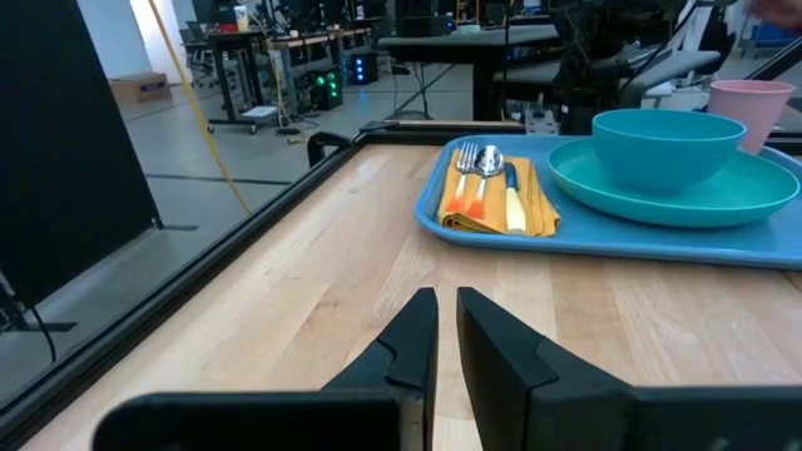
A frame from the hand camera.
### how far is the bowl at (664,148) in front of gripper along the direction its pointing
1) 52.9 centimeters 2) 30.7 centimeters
2

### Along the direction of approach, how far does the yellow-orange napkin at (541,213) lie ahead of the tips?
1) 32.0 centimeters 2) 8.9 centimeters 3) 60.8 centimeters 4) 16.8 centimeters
1

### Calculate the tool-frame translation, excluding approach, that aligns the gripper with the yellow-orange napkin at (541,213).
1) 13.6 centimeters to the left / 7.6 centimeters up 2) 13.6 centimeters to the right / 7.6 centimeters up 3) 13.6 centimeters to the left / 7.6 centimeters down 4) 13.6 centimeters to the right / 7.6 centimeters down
4

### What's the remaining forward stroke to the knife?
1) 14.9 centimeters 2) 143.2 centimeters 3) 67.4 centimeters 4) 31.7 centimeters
4

